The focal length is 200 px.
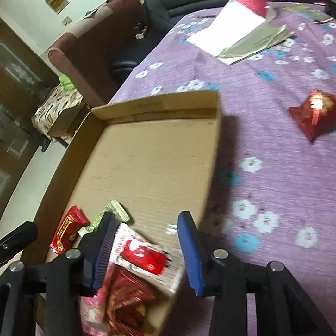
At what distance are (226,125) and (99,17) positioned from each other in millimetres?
1398

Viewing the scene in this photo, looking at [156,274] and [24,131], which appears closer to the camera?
[156,274]

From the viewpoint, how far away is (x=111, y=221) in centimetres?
10.7

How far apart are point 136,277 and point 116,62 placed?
1.345 m

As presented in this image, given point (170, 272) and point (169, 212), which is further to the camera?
point (169, 212)

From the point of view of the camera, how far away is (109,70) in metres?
1.215

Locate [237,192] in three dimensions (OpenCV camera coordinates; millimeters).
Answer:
(65, 23, 170)

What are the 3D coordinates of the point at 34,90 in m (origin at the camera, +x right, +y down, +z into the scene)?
(-2.062, -1.234, 2.343)

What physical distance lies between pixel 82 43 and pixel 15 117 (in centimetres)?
210.2

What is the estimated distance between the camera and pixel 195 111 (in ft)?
0.739

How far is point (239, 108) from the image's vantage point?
218 mm

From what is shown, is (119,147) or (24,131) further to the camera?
(24,131)

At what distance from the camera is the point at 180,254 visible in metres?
0.152

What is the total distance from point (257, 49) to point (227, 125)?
179mm

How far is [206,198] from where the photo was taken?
0.142 meters

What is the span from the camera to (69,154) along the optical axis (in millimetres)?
258

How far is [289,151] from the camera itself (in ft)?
0.540
